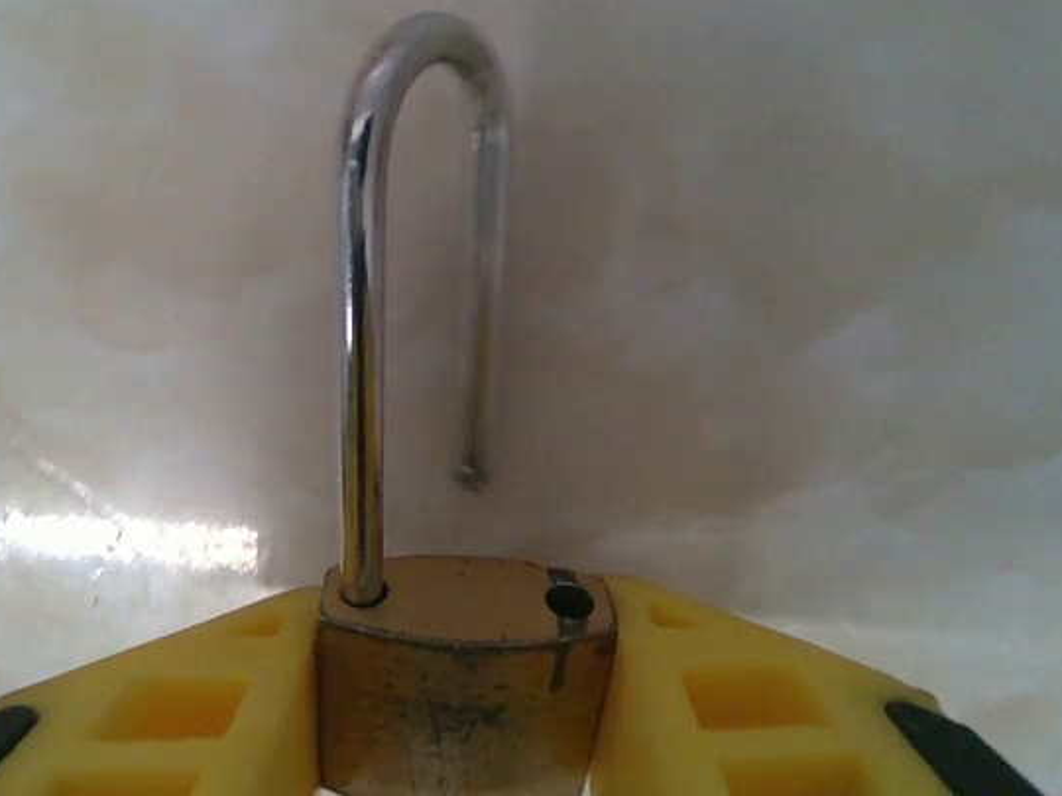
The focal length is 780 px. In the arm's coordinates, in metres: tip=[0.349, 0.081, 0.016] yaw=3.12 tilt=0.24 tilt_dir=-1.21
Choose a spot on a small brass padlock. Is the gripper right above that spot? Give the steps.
Small brass padlock: at (451, 649)
Spot straight below the gripper: (452, 624)
Offset right in the picture ≈ 0.001 m
Offset up in the picture ≈ 0.009 m, ignoring height (the point only appears below the landing spot because of the viewpoint)
Picture right, in the arm's axes = (cos(yaw), sin(yaw)) = (cos(3.12), sin(3.12)) = (-1.000, 0.022)
Picture up, in the arm's axes = (-sin(yaw), cos(yaw)) = (-0.022, -1.000)
Move = offset right × picture right + offset up × picture up = 0.001 × (-1.000, 0.022) + 0.009 × (-0.022, -1.000) = (-0.001, -0.009) m
Goal = tip + move = (0.349, 0.081) + (-0.001, -0.009) = (0.348, 0.072) m
Length of the move = √((-0.001)² + (-0.009)²) = 0.009 m
Lined up (within 0.02 m)? 0.009 < 0.02, so yes
